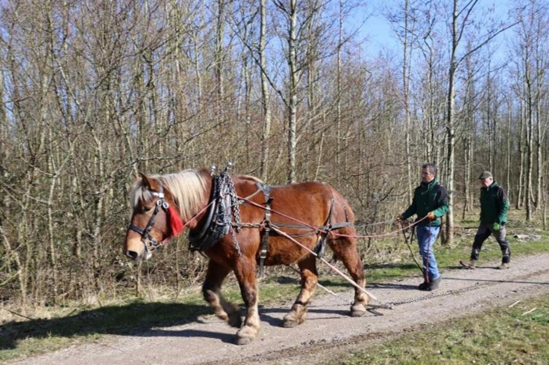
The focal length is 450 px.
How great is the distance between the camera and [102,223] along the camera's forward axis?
739 centimetres

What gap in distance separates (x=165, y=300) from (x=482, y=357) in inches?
177

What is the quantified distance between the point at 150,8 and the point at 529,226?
52.4 feet

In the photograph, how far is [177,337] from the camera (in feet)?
17.1

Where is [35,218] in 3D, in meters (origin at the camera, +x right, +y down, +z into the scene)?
(-3.63, 0.55, 6.91)

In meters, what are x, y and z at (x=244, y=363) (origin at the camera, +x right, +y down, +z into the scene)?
(-0.30, 1.76, 4.44)

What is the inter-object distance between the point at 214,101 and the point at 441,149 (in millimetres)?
10645

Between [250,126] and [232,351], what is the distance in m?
6.24

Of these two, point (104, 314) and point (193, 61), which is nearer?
point (104, 314)

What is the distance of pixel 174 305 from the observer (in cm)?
655

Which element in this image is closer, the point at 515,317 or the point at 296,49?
the point at 515,317

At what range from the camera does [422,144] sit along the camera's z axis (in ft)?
52.5

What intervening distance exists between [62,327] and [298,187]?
136 inches

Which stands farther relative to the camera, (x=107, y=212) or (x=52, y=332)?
(x=107, y=212)

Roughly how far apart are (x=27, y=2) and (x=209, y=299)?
5196 millimetres

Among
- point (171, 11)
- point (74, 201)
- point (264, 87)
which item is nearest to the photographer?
point (74, 201)

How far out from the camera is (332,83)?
552 inches

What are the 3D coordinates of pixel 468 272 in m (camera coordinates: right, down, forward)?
(3.65, 1.69, 8.54)

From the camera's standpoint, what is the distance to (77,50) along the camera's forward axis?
7020 millimetres

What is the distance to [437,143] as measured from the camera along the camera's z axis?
14.7m

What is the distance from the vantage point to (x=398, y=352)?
4559mm

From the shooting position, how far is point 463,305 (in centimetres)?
631

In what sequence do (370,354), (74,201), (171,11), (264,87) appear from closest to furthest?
(370,354), (74,201), (171,11), (264,87)
